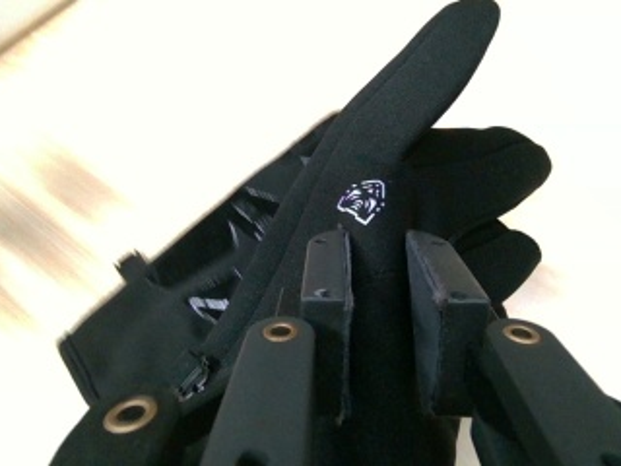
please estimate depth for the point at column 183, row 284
roughly 20.5 cm
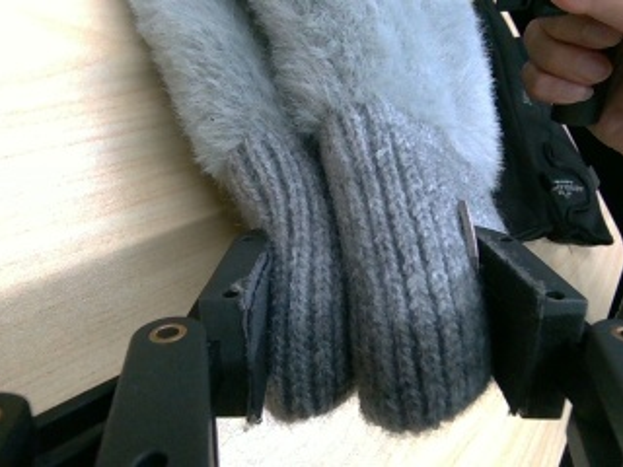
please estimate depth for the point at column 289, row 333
roughly 8.4 cm
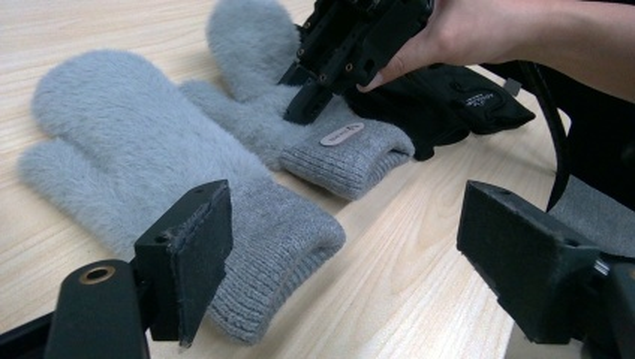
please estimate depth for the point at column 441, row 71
roughly 38.8 cm
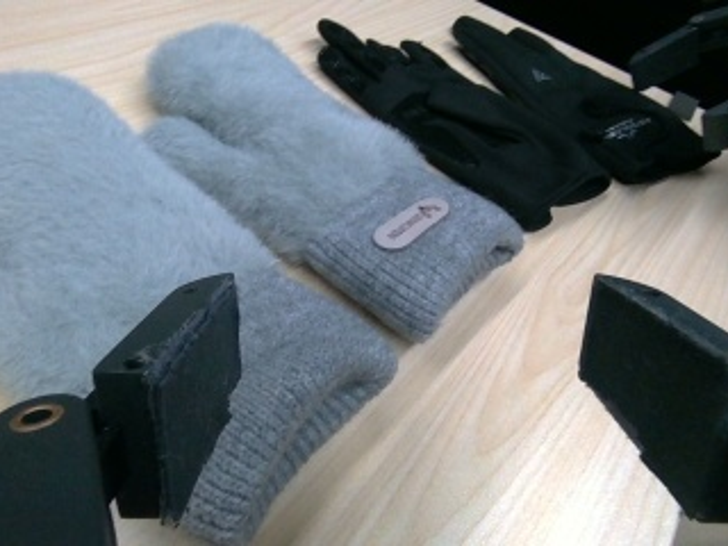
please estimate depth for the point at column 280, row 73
roughly 26.3 cm
